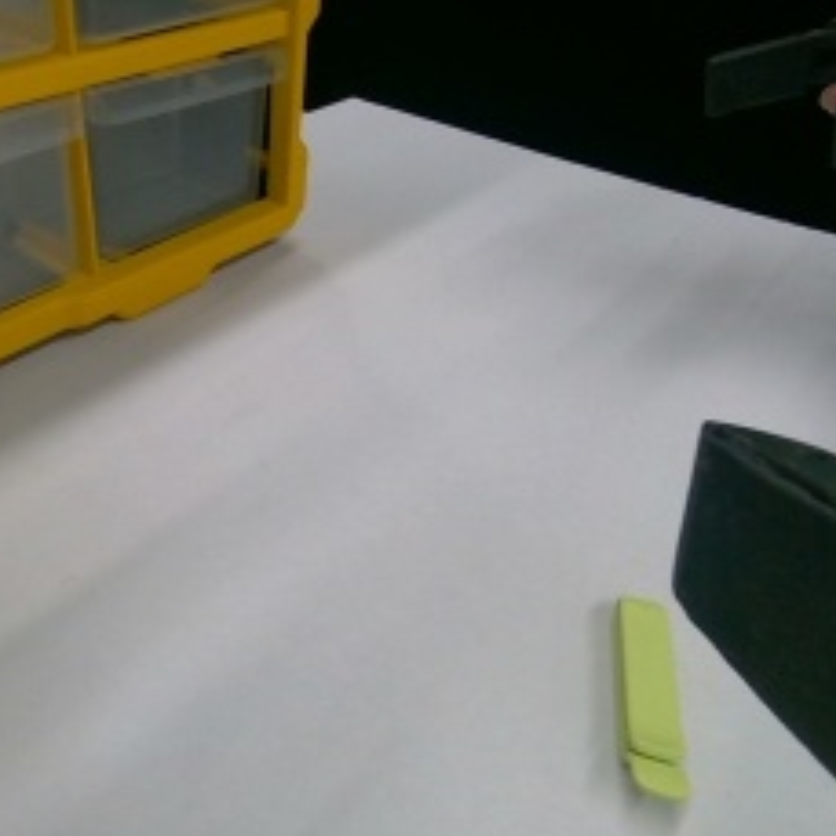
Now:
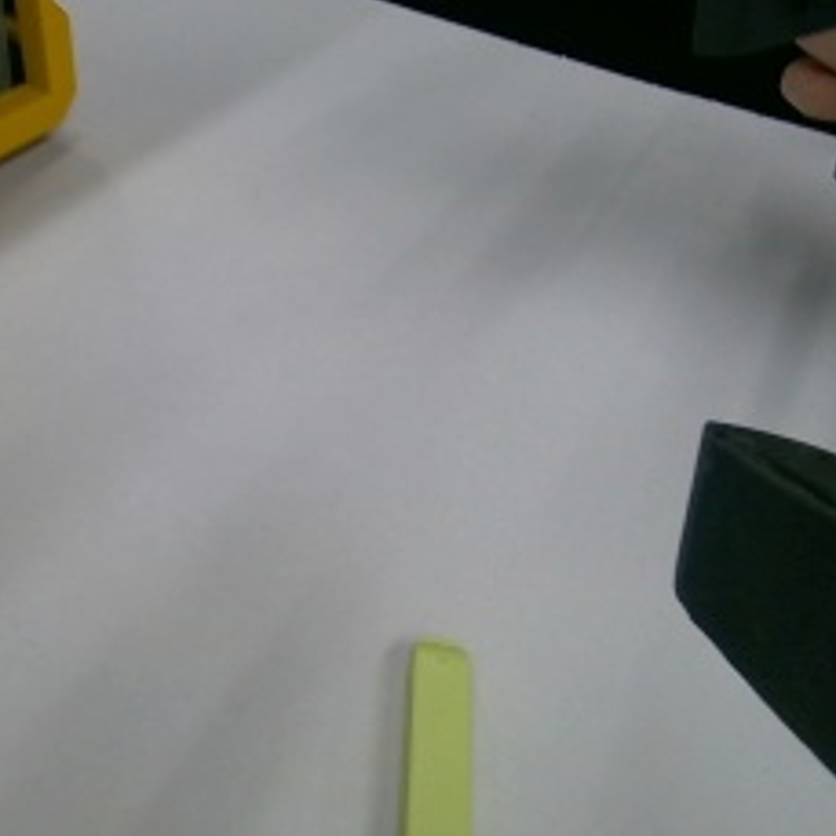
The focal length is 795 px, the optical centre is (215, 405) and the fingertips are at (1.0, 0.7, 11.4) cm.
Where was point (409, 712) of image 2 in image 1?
[618, 646]
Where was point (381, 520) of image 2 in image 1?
[577, 519]
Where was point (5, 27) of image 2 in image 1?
[258, 157]
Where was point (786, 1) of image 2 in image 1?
out of view
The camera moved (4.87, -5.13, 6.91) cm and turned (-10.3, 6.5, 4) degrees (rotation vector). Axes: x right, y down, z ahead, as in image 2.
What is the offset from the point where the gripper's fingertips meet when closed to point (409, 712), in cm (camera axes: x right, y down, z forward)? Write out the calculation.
Same point in image 1: (618, 646)
Lens distortion: small
With the camera's turn undone = (618, 646) rotated by (10.3, -6.5, -4) degrees = (509, 466)
Shift in y = 466 - 712 = -246 px
Pixels from centre = 466 - 405 = 61 px
Depth = (focal length * move down - pixels from centre * move ahead) / shift = (795 * (-5.13) - 61 * 6.91) / (-246) = (-4078.35 - 421.51) / (-246) = -4499.86 / (-246) = 18.3 cm
Right of the camera = (x - centre x) * depth / focal length = (409 - 215) * 18.3 / 795 = 4.5 cm
Down from the camera = (y - centre y) * depth / focal length = (712 - 405) * 18.3 / 795 = 7.1 cm
From the fingertips = (right, down, depth) - fingertips = (4.5, 7.1, 18.3) - (1.0, 0.7, 11.4) = (3.5, 6.4, 6.9) cm
Between the fingers? no
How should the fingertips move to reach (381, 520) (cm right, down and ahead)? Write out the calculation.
Same point in image 1: (577, 519)
Lens distortion: small
With the camera's turn undone = (577, 519) rotated by (10.3, -6.5, -4) degrees = (473, 352)
Shift in y = 352 - 520 = -168 px
Pixels from centre = 352 - 405 = -53 px
Depth = (focal length * move down - pixels from centre * move ahead) / shift = (795 * (-5.13) - (-53) * 6.91) / (-168) = (-4078.35 - (-366.23)) / (-168) = -3712.12 / (-168) = 22.1 cm
Right of the camera = (x - centre x) * depth / focal length = (381 - 215) * 22.1 / 795 = 4.6 cm
Down from the camera = (y - centre y) * depth / focal length = (520 - 405) * 22.1 / 795 = 3.2 cm
From the fingertips = (right, down, depth) - fingertips = (4.6, 3.2, 22.1) - (1.0, 0.7, 11.4) = (3.6, 2.5, 10.7) cm
Between the fingers? no
